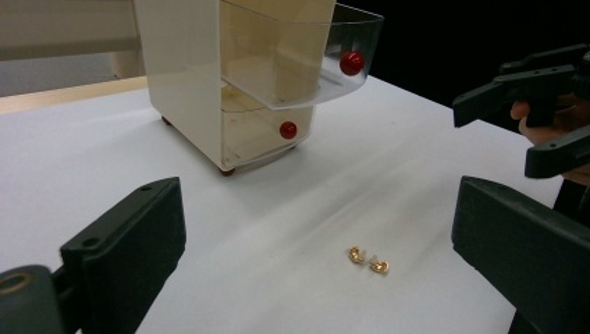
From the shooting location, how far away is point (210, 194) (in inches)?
11.31

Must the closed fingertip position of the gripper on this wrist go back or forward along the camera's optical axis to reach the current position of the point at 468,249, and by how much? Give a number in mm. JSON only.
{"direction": "back", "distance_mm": 28}

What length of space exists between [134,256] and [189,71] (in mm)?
235

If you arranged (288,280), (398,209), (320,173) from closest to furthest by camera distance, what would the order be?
1. (288,280)
2. (398,209)
3. (320,173)

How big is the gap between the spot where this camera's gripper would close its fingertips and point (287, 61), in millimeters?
116

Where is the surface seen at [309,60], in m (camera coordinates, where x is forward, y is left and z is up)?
(0.203, -0.011, 0.071)

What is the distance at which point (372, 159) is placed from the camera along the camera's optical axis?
38.0 cm

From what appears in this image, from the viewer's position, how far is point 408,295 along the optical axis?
228mm

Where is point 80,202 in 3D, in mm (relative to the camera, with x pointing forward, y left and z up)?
(257, 183, -31)

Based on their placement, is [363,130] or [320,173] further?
[363,130]

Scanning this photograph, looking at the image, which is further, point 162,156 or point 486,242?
point 162,156

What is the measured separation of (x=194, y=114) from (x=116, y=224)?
245 millimetres

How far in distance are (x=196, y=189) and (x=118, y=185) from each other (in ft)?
0.232

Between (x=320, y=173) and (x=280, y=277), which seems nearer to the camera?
(x=280, y=277)

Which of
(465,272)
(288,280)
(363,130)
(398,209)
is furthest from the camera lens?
(363,130)

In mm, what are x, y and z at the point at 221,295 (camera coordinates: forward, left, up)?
(208, 50, -90)

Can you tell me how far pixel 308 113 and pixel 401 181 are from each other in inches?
5.31

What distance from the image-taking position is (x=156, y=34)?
292 mm

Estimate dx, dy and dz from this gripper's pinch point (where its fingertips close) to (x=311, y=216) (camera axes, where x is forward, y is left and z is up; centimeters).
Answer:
(16.9, -0.6, -4.0)

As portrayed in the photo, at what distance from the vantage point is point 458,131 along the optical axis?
49.3 centimetres

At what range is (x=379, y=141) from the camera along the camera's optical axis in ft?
1.384

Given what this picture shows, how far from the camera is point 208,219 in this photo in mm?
262

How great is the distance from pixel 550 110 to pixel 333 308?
22.9cm

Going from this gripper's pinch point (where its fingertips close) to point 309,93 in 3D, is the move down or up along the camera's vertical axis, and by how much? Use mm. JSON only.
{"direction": "up", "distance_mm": 60}

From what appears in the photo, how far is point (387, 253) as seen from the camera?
259 mm

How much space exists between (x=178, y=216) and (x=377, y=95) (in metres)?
0.544

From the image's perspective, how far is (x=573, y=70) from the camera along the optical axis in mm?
215
